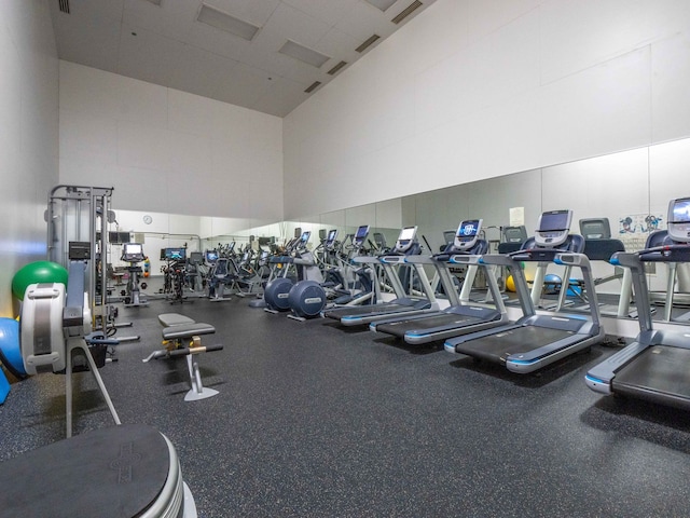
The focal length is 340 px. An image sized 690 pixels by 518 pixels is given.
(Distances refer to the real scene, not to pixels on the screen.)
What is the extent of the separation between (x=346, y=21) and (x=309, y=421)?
22.9ft

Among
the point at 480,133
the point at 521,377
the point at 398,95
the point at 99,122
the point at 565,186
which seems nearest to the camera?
the point at 521,377

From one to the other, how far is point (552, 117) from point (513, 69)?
996 millimetres

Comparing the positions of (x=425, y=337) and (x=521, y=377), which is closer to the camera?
(x=521, y=377)

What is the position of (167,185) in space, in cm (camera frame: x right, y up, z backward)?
(-455, 189, -863)

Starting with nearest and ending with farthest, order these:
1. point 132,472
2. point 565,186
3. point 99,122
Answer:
point 132,472 < point 565,186 < point 99,122

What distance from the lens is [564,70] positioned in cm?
429

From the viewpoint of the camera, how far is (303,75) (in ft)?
27.1

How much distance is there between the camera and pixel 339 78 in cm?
827

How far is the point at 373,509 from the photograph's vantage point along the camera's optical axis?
1.28 meters

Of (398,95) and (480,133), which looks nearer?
(480,133)

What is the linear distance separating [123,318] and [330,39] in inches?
260

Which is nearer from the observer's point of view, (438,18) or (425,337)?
(425,337)

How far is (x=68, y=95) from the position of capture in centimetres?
757

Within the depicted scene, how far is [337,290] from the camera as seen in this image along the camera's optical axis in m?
6.76

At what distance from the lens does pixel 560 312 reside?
13.8ft

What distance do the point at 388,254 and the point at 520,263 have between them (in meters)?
1.82

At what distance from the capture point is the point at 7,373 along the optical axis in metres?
2.80

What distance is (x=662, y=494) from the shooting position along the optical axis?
4.46ft

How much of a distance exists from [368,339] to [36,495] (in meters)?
3.35

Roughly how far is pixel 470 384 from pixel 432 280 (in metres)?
3.65

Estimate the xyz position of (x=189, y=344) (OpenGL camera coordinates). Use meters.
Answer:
(-1.19, -0.66, -2.57)

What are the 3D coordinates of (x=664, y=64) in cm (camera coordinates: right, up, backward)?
(336, 205, -354)
